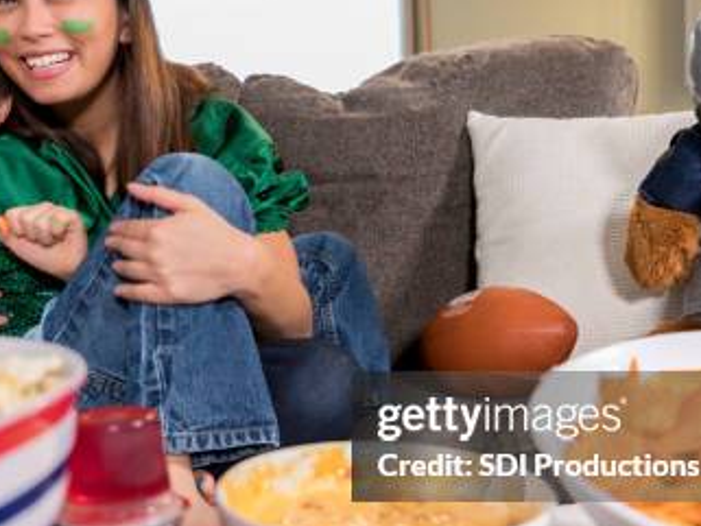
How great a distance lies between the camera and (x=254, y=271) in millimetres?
1049

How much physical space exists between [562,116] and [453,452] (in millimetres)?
1308

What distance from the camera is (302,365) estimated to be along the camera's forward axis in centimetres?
108

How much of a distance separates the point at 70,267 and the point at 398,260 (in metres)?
0.64

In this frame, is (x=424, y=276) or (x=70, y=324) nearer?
(x=70, y=324)

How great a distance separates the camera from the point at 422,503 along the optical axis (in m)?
0.50

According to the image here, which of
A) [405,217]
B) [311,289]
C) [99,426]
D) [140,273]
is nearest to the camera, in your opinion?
[99,426]

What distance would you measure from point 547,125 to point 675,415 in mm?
1117

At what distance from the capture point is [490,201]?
1.59 m

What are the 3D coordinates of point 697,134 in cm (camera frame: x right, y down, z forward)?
(44, -17, 126)

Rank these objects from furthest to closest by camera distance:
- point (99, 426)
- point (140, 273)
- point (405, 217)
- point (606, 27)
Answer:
point (606, 27)
point (405, 217)
point (140, 273)
point (99, 426)

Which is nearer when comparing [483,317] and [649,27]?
[483,317]

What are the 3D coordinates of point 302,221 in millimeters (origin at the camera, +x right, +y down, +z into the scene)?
(-85, -72, 1614)

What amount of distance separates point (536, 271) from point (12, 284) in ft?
2.66

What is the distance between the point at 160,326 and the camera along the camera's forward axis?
3.15ft

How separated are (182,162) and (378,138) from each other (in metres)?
0.64

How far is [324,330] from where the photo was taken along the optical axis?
1.31 metres

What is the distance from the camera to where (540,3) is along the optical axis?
5.55 meters

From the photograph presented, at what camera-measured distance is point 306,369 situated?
1.08 meters

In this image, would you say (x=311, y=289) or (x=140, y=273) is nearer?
(x=140, y=273)

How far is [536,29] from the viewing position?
5505 millimetres

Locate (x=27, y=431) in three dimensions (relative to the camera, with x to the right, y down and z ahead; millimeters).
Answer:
(-116, 60, 318)

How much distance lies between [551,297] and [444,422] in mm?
862
